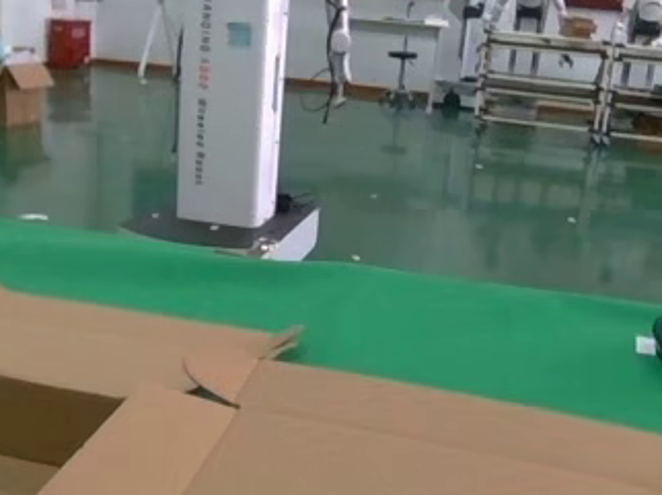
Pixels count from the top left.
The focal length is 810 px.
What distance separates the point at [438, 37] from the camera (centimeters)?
633.8 cm
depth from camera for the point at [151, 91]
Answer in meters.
6.455 m
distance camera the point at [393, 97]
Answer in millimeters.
6493 mm
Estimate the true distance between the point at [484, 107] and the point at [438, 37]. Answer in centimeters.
72.3 cm
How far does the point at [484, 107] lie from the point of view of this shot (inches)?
239.0 in
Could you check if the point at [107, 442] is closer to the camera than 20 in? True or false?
true
